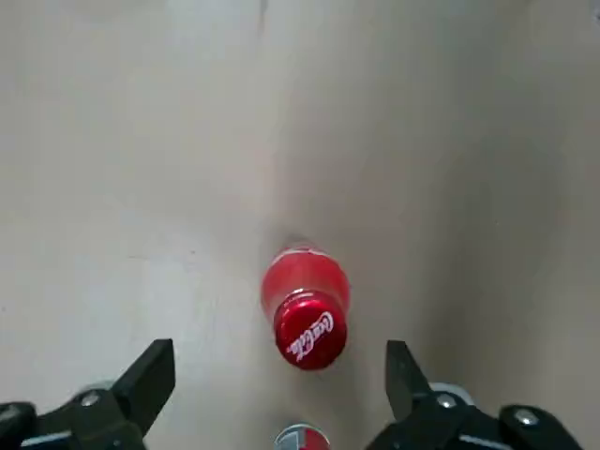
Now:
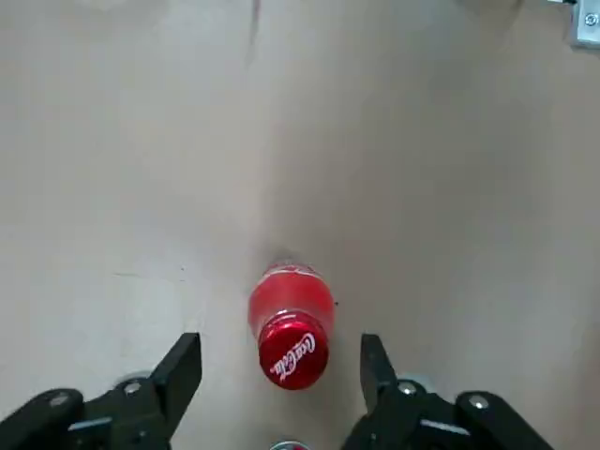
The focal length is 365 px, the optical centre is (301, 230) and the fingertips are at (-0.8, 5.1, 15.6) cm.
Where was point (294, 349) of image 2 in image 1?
[311, 328]
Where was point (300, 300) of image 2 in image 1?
[316, 279]
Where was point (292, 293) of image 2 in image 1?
[308, 273]
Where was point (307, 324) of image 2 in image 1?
[325, 303]
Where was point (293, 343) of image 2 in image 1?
[311, 322]
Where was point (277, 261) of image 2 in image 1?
[290, 244]
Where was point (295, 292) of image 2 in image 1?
[310, 272]
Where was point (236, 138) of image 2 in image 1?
[245, 122]
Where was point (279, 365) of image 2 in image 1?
[296, 344]
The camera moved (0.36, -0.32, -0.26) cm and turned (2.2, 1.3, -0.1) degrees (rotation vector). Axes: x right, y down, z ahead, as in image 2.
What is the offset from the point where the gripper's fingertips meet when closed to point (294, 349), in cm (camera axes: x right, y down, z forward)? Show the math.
Same point in image 1: (311, 328)
Lens distortion: small
With the camera's turn undone = (311, 328) rotated by (-2.2, -1.3, 0.1) degrees = (303, 343)
Disparity in x = 303 - 294 = 9 px, too small to triangulate
Depth ≈ 13.8 cm
Right of the camera = (x - centre x) * depth / focal length = (294 - 301) * 13.8 / 365 = -0.3 cm
Down from the camera = (y - centre y) * depth / focal length = (349 - 230) * 13.8 / 365 = 4.5 cm
From the fingertips = (right, down, depth) - fingertips = (-0.3, 4.5, 13.8) - (-0.8, 5.1, 15.6) = (0.5, -0.6, -1.8) cm
Between the fingers? yes
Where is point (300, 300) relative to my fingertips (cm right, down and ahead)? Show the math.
Same point in image 1: (316, 279)
Lens distortion: small
With the camera's turn undone = (316, 279) rotated by (-2.2, -1.3, 0.1) degrees = (308, 293)
Disparity in x = 308 - 300 = 8 px, too small to triangulate
Depth ≈ 16.9 cm
Right of the camera = (x - centre x) * depth / focal length = (300 - 301) * 16.9 / 365 = 0.0 cm
Down from the camera = (y - centre y) * depth / focal length = (300 - 230) * 16.9 / 365 = 3.2 cm
From the fingertips = (right, down, depth) - fingertips = (0.0, 3.2, 16.9) - (-0.8, 5.1, 15.6) = (0.8, -1.9, 1.3) cm
Between the fingers? no
